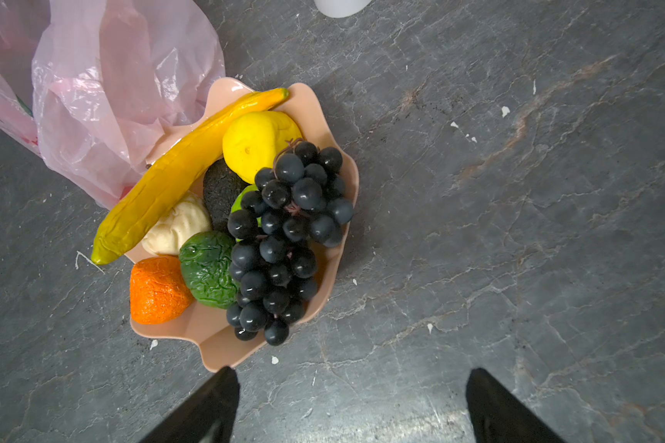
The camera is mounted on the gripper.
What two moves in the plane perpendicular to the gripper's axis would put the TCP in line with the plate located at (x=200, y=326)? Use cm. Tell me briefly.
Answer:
You'd move 14.1 cm left and 9.5 cm down.
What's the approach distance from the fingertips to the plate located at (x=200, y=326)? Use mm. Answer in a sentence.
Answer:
Measured along the approach axis, the fingertips are short of the plate located at (x=200, y=326) by 118 mm.
